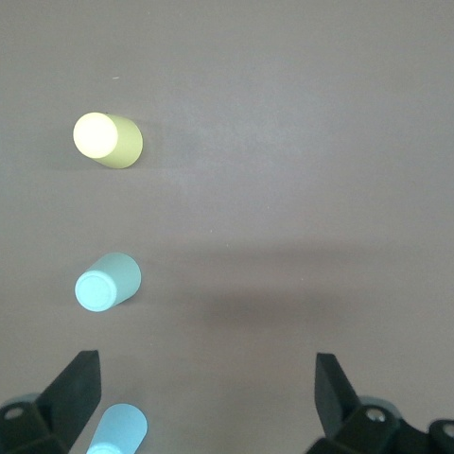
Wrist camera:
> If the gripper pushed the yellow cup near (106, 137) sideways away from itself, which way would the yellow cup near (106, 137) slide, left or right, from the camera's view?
left
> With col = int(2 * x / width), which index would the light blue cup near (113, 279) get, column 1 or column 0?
column 0
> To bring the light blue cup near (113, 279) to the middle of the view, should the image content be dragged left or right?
right
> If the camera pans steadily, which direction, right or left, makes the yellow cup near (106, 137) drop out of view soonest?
right
